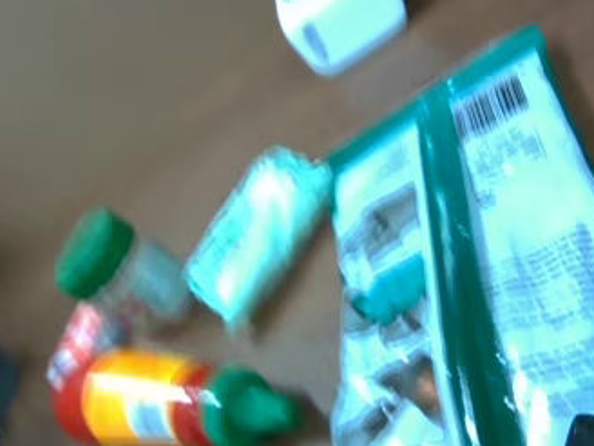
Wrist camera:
Operator: how much left or right till im lined up with the pale green packet at (558, 347)
Robot: Right: 9.1 centimetres.
Operator: you're the gripper. is the sauce bottle at (147, 403) less than 10 centimetres from your fingertips? True or false?
Robot: False.
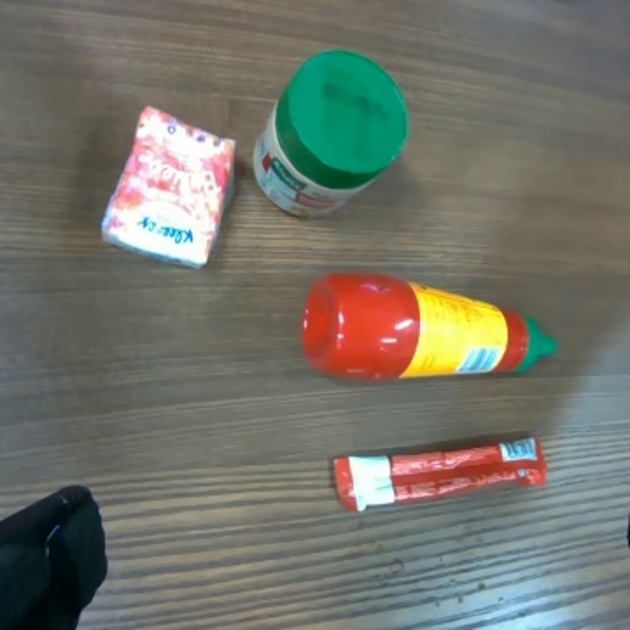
Operator: how much left or right till im lined up with the sauce bottle at (392, 329)
Robot: Right: 1.0 centimetres.
